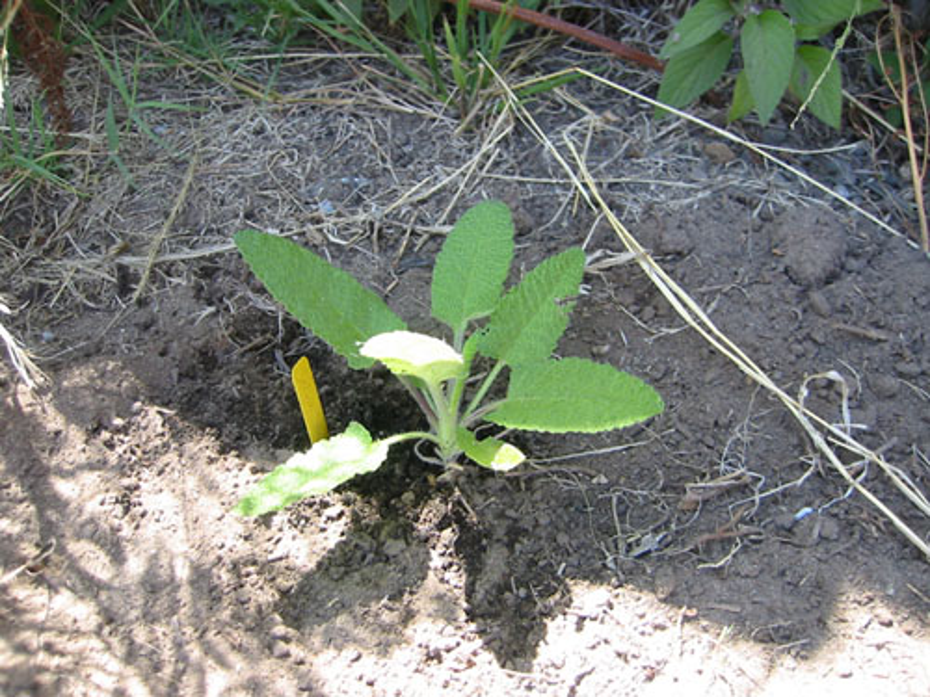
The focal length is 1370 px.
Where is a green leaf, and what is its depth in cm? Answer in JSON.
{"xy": [573, 398], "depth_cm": 89.3}
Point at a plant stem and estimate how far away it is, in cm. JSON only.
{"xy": [482, 389], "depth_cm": 94.4}
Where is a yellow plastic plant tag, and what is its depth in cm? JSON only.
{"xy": [309, 400], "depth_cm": 91.7}
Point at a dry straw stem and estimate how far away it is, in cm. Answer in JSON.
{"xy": [166, 229], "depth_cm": 104.0}
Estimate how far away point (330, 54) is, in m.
1.157
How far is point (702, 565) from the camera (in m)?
0.892
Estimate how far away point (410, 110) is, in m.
1.115
